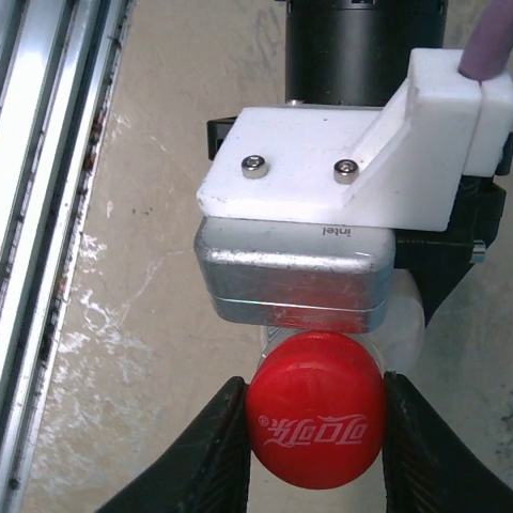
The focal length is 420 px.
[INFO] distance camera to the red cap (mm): 84
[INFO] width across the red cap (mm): 29
